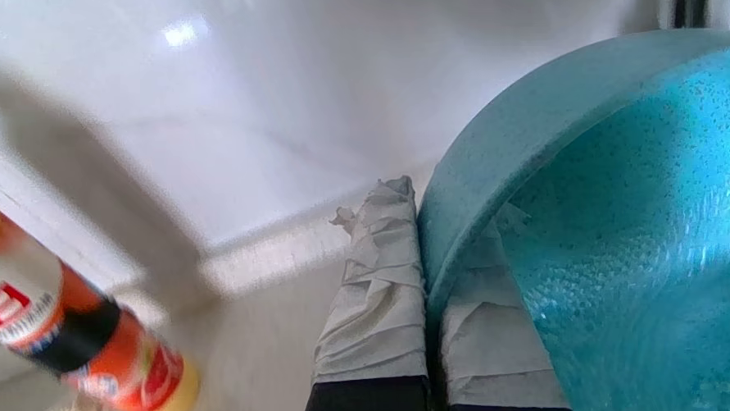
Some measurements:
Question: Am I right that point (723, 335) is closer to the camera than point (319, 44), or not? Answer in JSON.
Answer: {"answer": true}

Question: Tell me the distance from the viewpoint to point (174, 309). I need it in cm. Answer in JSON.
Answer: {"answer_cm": 47.2}

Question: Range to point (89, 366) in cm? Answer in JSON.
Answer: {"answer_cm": 33.0}

